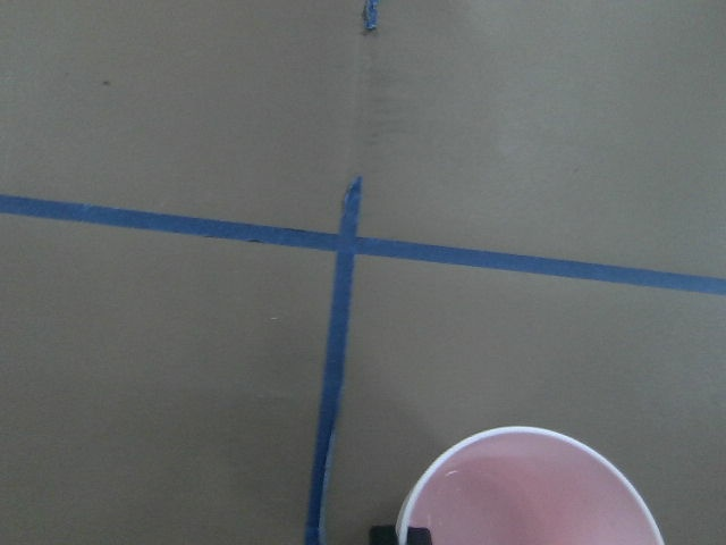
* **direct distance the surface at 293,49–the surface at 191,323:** 17.4 centimeters.
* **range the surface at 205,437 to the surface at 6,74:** 22.4 centimeters.
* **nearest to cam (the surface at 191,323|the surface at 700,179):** The surface at 191,323.
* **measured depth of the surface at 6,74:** 28.3 centimeters.
